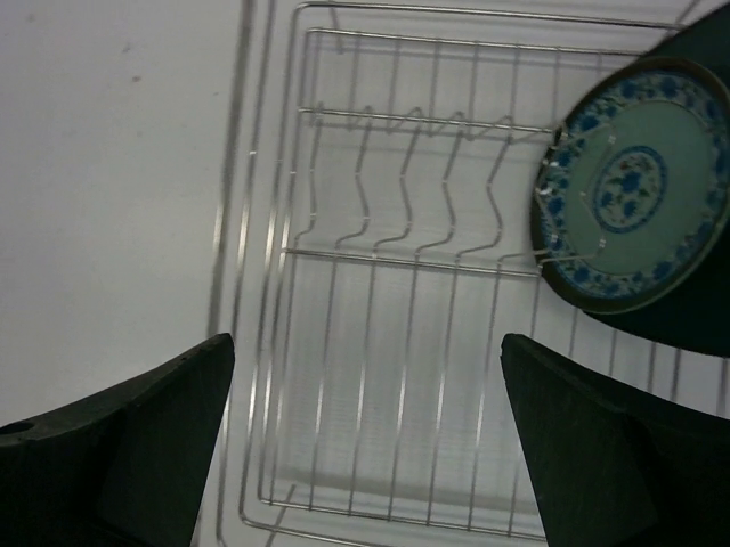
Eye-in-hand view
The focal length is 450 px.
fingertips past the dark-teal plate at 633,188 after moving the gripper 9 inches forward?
yes
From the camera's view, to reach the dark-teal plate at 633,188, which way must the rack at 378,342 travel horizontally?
right
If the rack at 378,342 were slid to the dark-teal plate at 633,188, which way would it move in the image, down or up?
up
